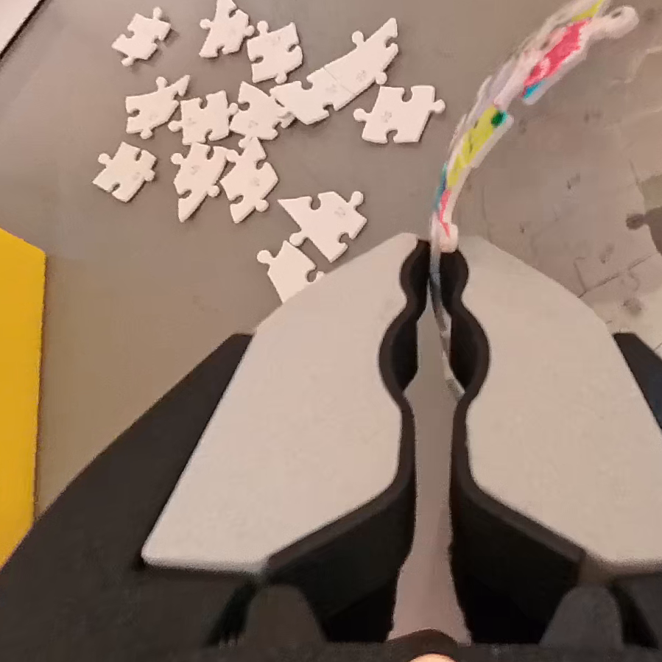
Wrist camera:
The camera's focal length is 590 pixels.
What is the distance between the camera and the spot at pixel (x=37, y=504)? It's 29.0cm away.
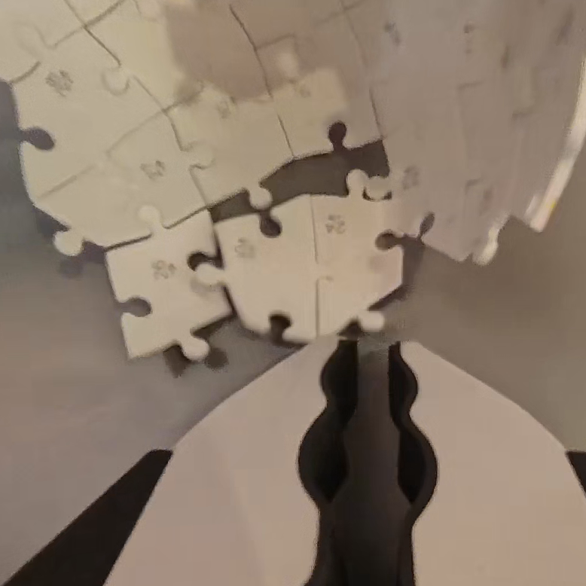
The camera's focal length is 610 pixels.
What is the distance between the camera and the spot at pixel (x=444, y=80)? It's 13.8cm away.
